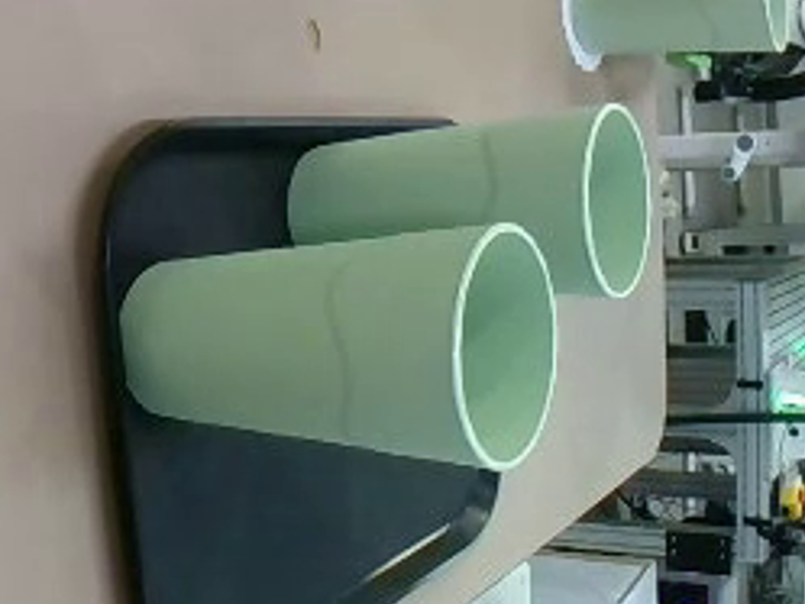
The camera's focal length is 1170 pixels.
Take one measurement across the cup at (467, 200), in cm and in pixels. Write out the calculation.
True span: about 17.1 cm
Edge pixels: (289, 200), (651, 200)
Span in pixels = 651 - 289 = 362 px
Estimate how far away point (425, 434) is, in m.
0.395
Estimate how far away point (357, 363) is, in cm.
39.6
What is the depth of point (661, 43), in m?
0.859
